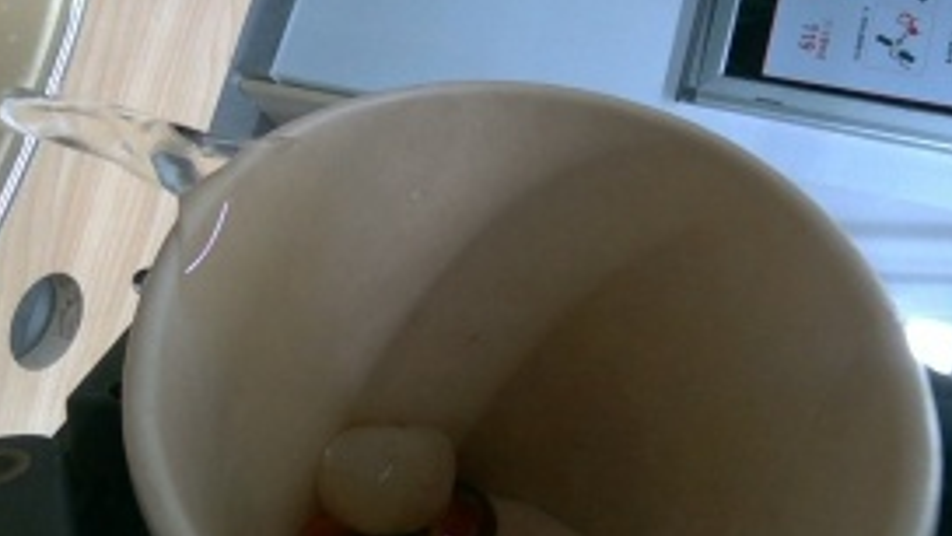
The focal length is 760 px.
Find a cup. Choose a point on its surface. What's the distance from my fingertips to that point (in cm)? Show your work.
Where the fingertips would meet: at (478, 320), depth ≈ 11.2 cm
Cup: at (498, 264), depth ≈ 11.8 cm
Ahead = object depth - fingertip depth = 11.8 - 11.2 = 0.6 cm
Right of the fingertips ≈ 0.4 cm
Down from the fingertips ≈ -0.8 cm
Distance = sqrt(ahead^2 + right^2 + down^2) = sqrt(0.6^2 + 0.4^2 + (-0.8)^2) = 1.1 cm
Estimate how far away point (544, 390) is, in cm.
13.4
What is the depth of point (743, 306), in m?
0.093
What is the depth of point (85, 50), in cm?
35.3
